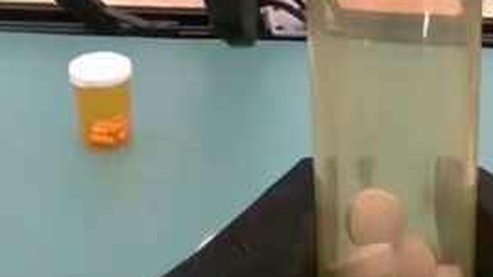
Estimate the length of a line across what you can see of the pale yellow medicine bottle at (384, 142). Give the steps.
True span ≈ 2.2 cm
Opposite edges: (312, 142), (479, 142)
Apparent span = 479 − 312 = 167 px
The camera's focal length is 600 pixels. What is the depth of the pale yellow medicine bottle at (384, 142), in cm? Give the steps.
Depth = focal length × true span / apparent span = 600 × 2.2 / 167 = 7.9 cm
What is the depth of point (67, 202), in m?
0.412
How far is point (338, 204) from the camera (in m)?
0.080
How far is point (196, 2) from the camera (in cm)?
71.9
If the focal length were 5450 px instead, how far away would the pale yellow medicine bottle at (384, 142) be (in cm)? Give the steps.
Depth = focal length × true span / apparent span = 5450 × 2.2 / 167 = 71.8 cm
